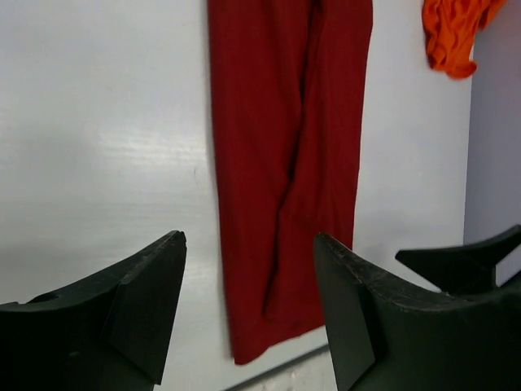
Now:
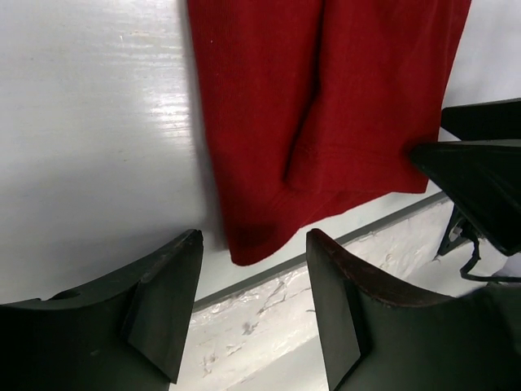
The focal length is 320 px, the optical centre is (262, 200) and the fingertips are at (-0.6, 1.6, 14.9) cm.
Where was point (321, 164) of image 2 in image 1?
[281, 305]
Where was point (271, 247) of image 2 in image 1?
[255, 355]
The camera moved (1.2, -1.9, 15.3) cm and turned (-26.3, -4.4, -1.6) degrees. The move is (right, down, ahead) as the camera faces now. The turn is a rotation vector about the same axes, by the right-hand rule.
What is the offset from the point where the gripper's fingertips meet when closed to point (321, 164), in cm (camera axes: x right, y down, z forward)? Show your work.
Same point in image 1: (281, 305)
Lens distortion: too large to triangulate
Depth by eye ~ 16.4 cm
Right of the camera = (x - centre x) * depth / focal length = (321 - 262) * 16.4 / 320 = 3.0 cm
Down from the camera = (y - centre y) * depth / focal length = (164 - 200) * 16.4 / 320 = -1.8 cm
Offset = (right, down, depth) - fingertips = (3.0, -1.8, 16.4) - (-0.6, 1.6, 14.9) = (3.6, -3.4, 1.5) cm
Would closing now pinch that exact spot? no
